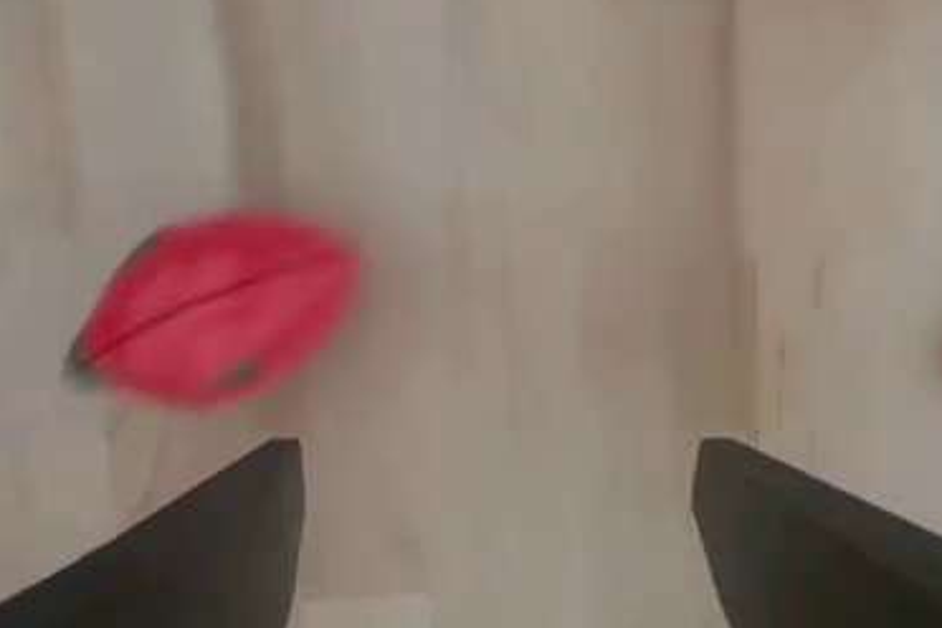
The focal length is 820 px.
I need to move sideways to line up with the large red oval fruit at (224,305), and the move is 0.059 m left.
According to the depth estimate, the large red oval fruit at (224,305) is 0.190 m from the camera.
